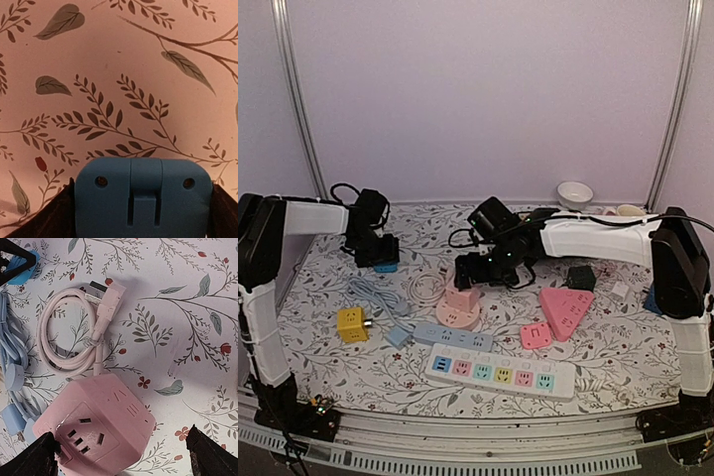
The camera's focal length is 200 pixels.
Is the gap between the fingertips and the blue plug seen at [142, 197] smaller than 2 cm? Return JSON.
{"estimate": true}
